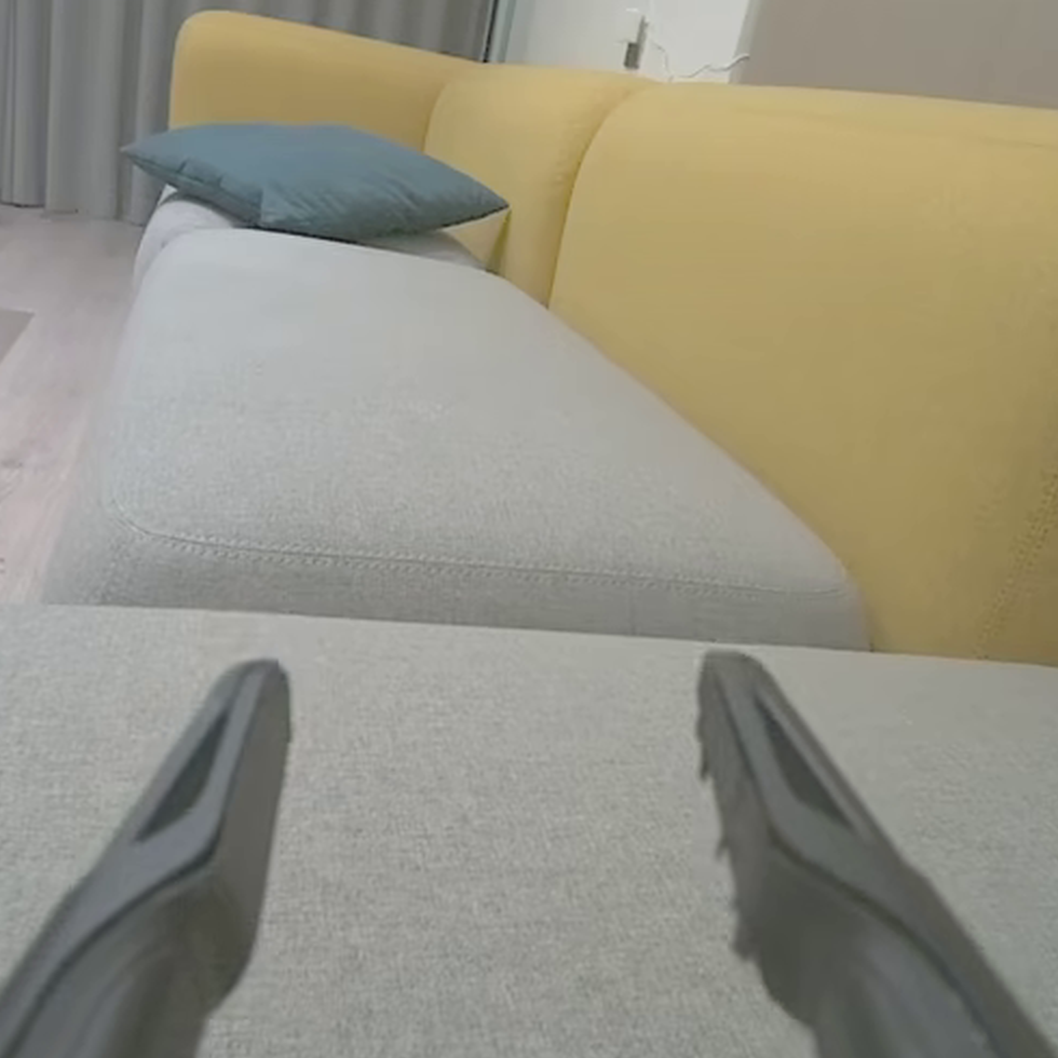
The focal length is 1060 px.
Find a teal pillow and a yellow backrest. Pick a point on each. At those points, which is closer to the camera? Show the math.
Teal pillow: at (327, 182), depth ≈ 163.6 cm
Yellow backrest: at (1048, 333), depth ≈ 68.3 cm
Depths: 68.3 < 163.6
Closer to the camera: yellow backrest
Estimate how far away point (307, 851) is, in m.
0.320
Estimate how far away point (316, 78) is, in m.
2.628
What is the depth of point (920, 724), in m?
0.477
